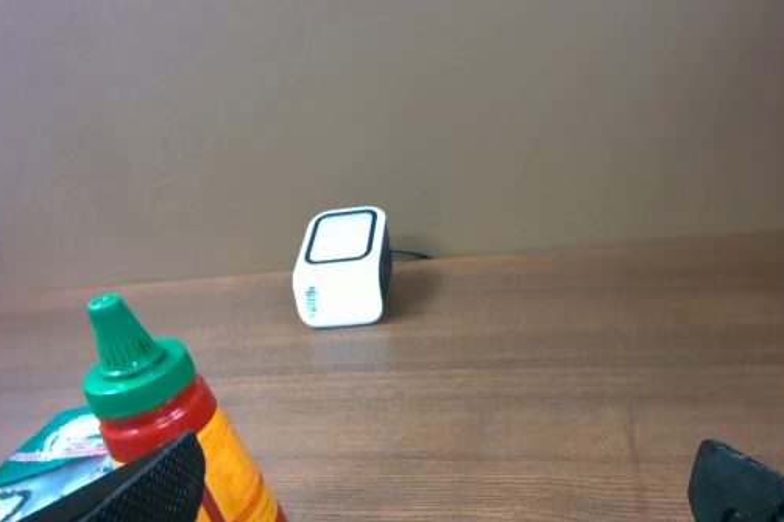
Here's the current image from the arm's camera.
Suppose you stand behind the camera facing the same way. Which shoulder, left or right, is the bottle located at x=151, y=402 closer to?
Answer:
Left.
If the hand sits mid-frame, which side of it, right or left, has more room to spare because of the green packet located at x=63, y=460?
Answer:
Right.
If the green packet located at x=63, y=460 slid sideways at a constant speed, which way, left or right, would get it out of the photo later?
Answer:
Right.
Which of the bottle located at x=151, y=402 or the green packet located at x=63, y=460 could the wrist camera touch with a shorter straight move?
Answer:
The bottle.
